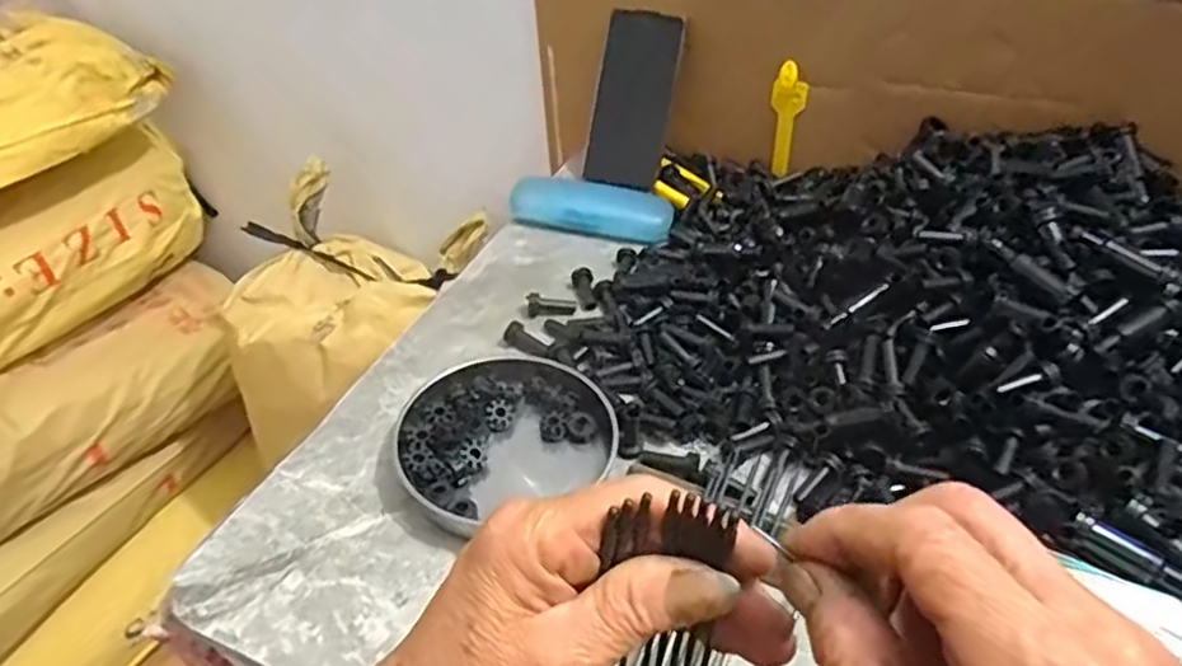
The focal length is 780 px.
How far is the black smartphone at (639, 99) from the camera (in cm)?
75.5
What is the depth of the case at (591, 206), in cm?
71.0
